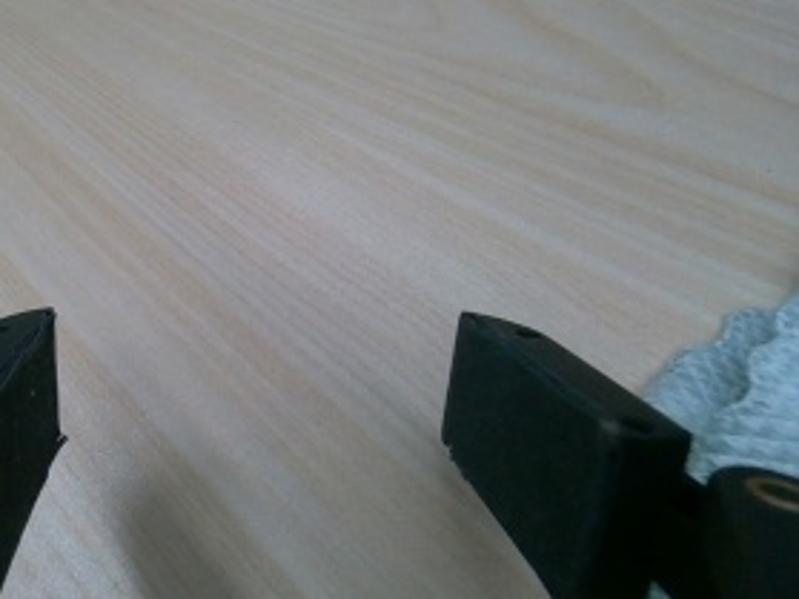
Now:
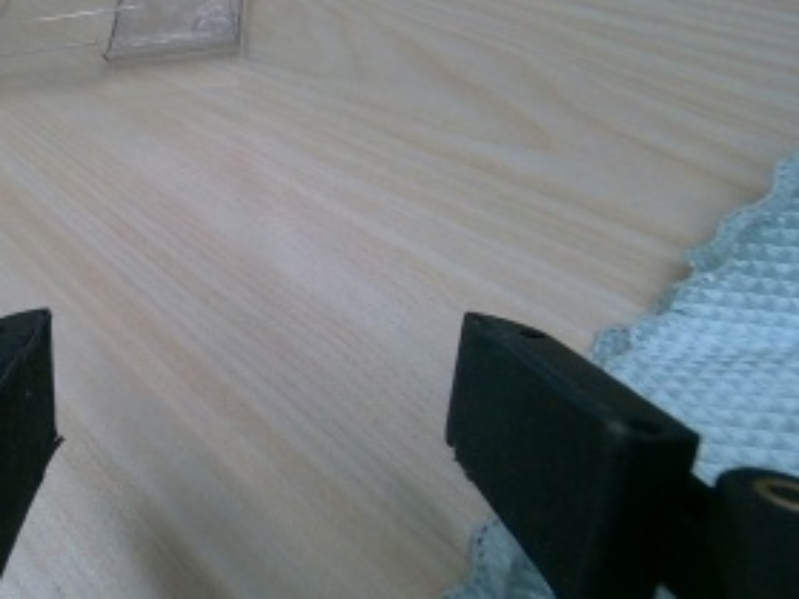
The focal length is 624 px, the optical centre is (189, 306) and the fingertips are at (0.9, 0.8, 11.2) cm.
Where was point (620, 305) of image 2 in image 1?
[752, 285]
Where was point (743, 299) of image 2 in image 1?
out of view
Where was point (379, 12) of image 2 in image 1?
out of view
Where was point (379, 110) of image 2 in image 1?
[461, 64]
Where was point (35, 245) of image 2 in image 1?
[84, 212]
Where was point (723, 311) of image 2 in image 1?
out of view
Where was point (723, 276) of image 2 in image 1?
out of view
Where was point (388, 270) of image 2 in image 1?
[474, 243]
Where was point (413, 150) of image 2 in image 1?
[501, 109]
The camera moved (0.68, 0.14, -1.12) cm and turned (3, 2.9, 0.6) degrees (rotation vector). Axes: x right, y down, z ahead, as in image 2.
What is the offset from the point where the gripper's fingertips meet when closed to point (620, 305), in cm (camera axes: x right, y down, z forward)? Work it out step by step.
Same point in image 1: (752, 285)
Lens distortion: small
With the camera's turn undone = (752, 285) rotated by (-3, -2.9, -0.6) degrees = (697, 312)
Parallax in x = 697 - 620 = 77 px
Pixels from centre = 697 - 189 = 508 px
Depth = (focal length · move right - pixels from centre · move ahead) / parallax = (624 · 0.68 - 508 · (-1.12)) / 77 = (424.32 - (-568.96)) / 77 = 993.28 / 77 = 12.9 cm
Right of the camera = (x - centre x) · depth / focal length = (620 - 189) · 12.9 / 624 = 8.9 cm
Down from the camera = (y - centre y) · depth / focal length = (305 - 306) · 12.9 / 624 = 0.0 cm
From the fingertips = (right, down, depth) - fingertips = (8.9, 0.0, 12.9) - (0.9, 0.8, 11.2) = (8.0, -0.8, 1.7) cm
Between the fingers? no
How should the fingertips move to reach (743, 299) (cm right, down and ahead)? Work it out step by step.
Same point in image 1: out of view, so can't triangulate
Estimated depth ≈ 11.4 cm
Right of the camera = (x - centre x) · depth / focal length = (743 - 189) · 11.4 / 624 = 10.1 cm
Down from the camera = (y - centre y) · depth / focal length = (299 - 306) · 11.4 / 624 = -0.1 cm
From the fingertips = (right, down, depth) - fingertips = (10.1, -0.1, 11.4) - (0.9, 0.8, 11.2) = (9.2, -0.9, 0.2) cm
Between the fingers? no
